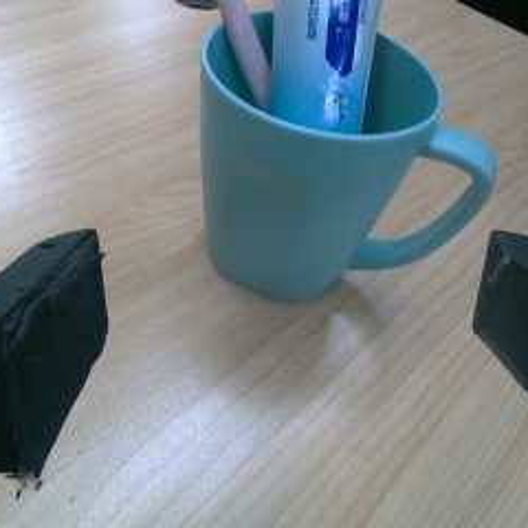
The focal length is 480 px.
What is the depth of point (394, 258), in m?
0.21
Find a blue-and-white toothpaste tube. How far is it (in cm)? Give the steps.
Pixel: (324, 27)
Edges: (274, 61), (371, 67)
Size in the image = sqrt((371 - 274)^2 + (67 - 61)^2) = 97 px
Real size ≈ 3.5 cm
Depth = focal length * real size / size in the image = 480 * 3.5 / 97 = 17.3 cm
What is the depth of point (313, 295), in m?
0.23
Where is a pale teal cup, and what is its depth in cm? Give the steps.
Pixel: (302, 181)
Edges: (201, 165), (496, 165)
Size in the image = 496 - 201 = 295 px
Real size ≈ 10.7 cm
Depth = focal length * real size / size in the image = 480 * 10.7 / 295 = 17.4 cm
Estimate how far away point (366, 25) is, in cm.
16.5
